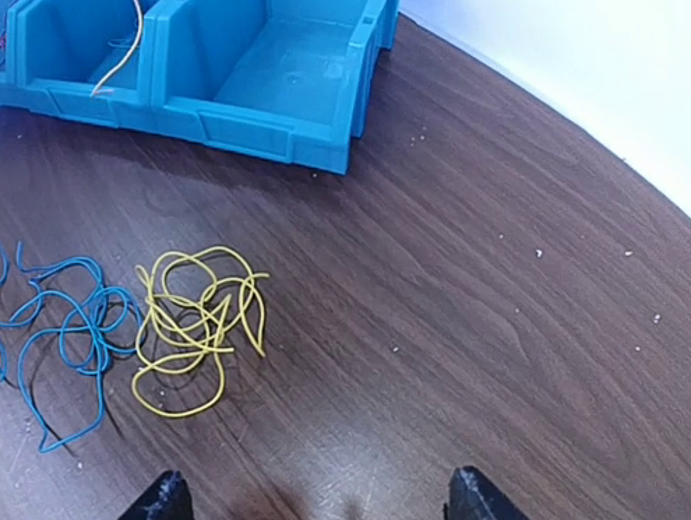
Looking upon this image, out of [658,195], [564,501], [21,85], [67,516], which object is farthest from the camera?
[658,195]

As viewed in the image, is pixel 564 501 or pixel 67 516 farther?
pixel 564 501

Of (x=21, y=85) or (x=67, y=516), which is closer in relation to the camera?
(x=67, y=516)

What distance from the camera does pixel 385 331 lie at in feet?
0.991

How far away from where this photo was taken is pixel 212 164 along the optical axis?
0.363 metres

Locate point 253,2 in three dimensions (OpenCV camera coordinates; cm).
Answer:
(-8.8, -25.3, 41.3)

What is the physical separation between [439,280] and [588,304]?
0.117 m

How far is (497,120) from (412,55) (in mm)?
116

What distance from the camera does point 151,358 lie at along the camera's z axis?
282mm

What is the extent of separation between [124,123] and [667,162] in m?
0.504

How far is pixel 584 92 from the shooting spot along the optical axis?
42.4 cm

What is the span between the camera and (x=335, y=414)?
0.273 meters

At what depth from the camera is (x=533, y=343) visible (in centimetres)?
30.3

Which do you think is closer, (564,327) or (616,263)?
(564,327)

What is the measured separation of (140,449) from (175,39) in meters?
0.280

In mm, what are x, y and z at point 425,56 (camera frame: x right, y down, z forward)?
(84, -207, 452)

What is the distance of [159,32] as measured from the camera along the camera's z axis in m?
0.291

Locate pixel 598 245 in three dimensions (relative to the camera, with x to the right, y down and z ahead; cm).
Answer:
(20.4, -1.0, 34.6)

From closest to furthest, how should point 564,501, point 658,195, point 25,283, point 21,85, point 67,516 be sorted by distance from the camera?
point 67,516 < point 564,501 < point 25,283 < point 21,85 < point 658,195

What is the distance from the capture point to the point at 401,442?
267 mm

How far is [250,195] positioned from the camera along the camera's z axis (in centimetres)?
34.9

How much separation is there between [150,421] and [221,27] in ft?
1.046

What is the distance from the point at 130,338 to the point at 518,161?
335 mm
